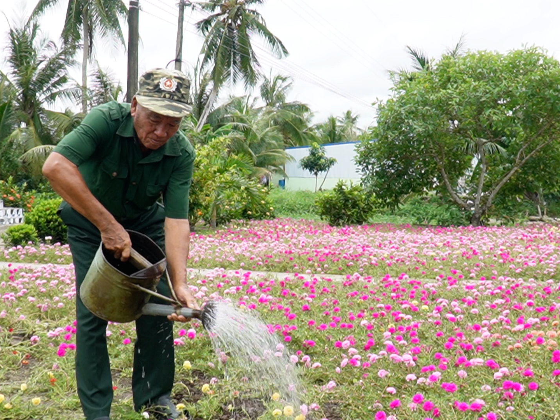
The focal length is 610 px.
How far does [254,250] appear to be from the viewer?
8972 millimetres

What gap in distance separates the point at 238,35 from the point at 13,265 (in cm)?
1856

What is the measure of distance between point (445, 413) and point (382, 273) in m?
4.15

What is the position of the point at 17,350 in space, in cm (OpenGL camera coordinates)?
(-174, -93, -410)

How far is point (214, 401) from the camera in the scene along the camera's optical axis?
311 centimetres

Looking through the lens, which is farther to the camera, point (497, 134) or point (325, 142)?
point (325, 142)

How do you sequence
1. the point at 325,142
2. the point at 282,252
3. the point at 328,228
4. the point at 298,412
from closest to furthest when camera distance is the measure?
the point at 298,412 < the point at 282,252 < the point at 328,228 < the point at 325,142

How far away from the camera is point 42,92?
24.2m

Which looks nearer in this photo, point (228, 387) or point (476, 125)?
point (228, 387)

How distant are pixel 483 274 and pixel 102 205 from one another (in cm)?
500

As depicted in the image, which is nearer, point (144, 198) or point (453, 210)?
point (144, 198)

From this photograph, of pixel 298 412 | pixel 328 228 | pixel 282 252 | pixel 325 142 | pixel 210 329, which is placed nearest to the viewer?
pixel 210 329

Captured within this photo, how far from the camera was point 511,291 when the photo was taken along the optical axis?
17.4 feet

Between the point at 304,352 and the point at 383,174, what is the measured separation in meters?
11.8

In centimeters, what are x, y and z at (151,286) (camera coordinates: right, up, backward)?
(-55, -33, -264)

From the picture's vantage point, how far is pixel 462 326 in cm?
428

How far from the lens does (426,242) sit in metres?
9.93

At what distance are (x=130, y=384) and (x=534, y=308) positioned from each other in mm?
3022

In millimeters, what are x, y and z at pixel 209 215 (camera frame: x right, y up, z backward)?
(-1532, -123, -13436)

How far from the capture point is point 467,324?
169 inches

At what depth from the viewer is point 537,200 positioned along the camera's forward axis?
1852 centimetres

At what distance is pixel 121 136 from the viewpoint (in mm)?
2723

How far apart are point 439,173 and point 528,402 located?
12.9 m
